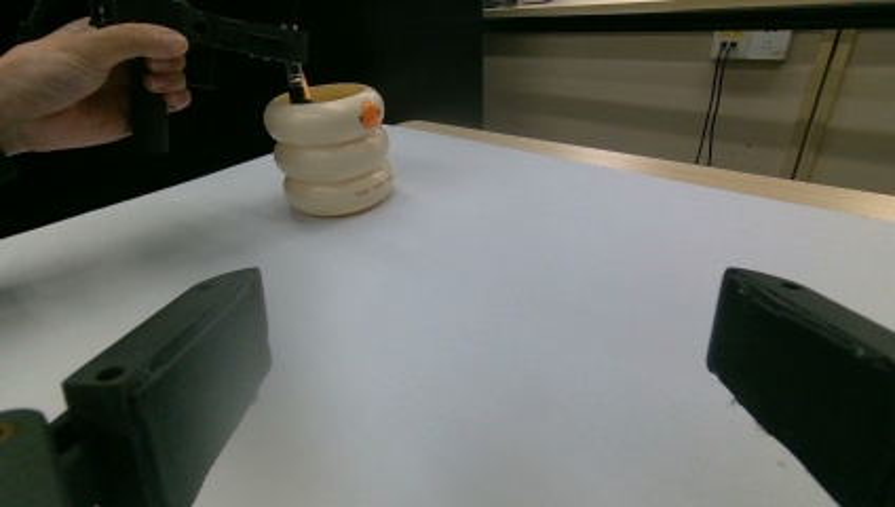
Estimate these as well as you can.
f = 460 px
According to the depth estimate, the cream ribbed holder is 37 cm from the camera.
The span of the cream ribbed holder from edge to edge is 10 cm.
